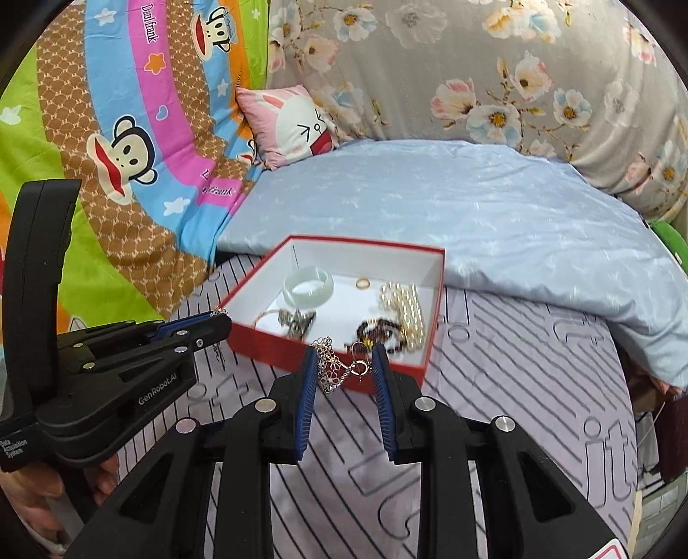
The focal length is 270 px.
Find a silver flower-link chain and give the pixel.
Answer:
(333, 370)

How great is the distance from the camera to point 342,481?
183 mm

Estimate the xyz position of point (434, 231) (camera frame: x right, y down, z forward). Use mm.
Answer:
(145, -93, 412)

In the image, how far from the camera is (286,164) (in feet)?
2.81

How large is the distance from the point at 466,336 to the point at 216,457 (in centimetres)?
28.7

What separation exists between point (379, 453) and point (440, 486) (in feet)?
0.59

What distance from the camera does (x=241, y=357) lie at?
0.30 metres

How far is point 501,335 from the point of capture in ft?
0.91

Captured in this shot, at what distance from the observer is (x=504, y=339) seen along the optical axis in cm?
27.0

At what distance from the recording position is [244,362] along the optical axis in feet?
0.96

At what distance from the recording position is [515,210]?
1.512ft

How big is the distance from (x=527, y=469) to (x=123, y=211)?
607 millimetres

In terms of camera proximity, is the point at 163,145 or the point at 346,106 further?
the point at 346,106

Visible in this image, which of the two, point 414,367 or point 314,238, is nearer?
point 414,367

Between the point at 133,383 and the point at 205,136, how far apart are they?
0.79m

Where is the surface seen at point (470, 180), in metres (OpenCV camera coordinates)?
(0.337, -0.293, 0.620)

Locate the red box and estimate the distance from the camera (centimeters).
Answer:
[258,339], 25.5 centimeters

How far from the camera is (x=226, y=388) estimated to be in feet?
0.87
